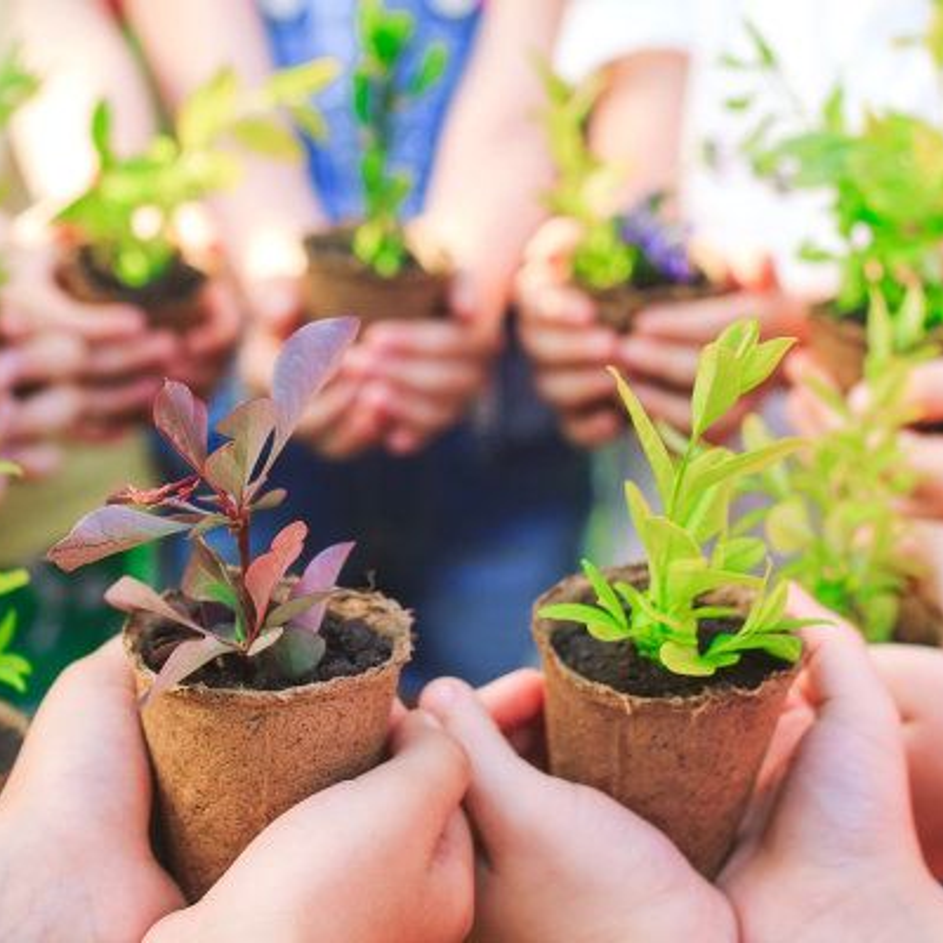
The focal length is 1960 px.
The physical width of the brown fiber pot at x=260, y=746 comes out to 7.8 cm.
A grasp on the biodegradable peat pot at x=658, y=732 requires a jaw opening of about 7.3 cm.
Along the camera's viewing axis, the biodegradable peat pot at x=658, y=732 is 51.2 cm out.
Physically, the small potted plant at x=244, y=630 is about 13.5 cm in length.
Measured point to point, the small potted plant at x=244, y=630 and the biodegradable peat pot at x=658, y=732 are 11.3 cm apart.
